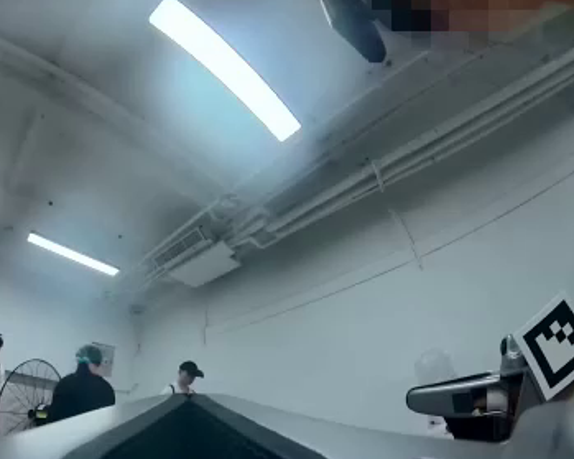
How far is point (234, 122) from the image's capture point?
2.507m

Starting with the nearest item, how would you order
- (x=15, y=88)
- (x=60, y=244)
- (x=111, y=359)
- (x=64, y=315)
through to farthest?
(x=15, y=88), (x=60, y=244), (x=64, y=315), (x=111, y=359)

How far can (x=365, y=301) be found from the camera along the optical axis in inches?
97.21

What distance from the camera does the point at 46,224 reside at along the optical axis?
7.791 ft

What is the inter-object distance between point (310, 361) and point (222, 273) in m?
1.614

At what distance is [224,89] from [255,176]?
111.1 cm

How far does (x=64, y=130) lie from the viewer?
5.916 feet

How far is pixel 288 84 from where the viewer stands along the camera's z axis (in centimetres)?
242.6

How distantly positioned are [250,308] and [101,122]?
2728mm

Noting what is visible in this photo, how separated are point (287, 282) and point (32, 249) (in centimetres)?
392.7

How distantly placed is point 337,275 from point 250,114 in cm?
189.6

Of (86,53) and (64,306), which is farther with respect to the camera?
(64,306)

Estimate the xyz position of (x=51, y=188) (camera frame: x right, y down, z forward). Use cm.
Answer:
(-273.5, -64.3, 211.1)

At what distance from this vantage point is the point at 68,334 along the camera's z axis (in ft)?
8.816

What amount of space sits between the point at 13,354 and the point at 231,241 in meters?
3.650

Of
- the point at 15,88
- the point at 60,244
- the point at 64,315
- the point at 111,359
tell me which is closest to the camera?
the point at 15,88

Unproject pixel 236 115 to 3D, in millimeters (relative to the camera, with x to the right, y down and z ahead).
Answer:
(-458, -1171, 2464)

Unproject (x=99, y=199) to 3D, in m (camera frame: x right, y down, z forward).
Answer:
(-2.267, -0.463, 2.501)

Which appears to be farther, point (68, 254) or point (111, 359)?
point (111, 359)

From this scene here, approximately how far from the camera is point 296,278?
116.90 inches

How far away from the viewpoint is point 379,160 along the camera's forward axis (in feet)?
7.498

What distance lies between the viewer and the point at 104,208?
2611 millimetres

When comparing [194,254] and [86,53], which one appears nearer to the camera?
[86,53]
